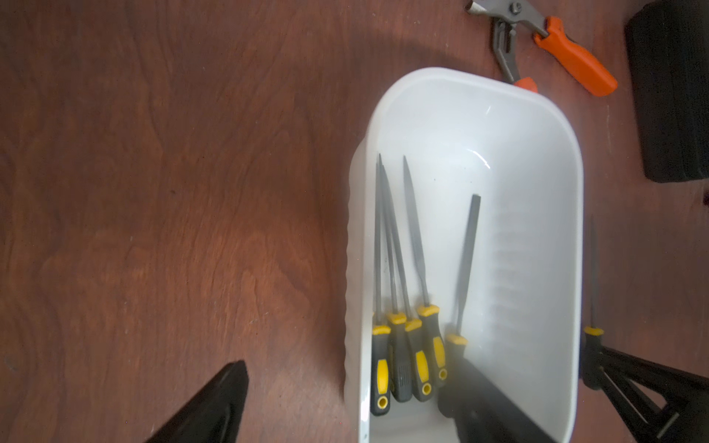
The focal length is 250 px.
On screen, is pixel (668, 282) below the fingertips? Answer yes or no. no
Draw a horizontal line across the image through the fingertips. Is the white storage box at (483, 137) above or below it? above
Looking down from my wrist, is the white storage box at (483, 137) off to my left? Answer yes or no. no
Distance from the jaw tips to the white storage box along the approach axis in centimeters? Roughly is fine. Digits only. 17
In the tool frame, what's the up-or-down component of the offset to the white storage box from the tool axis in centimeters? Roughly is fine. up: 5
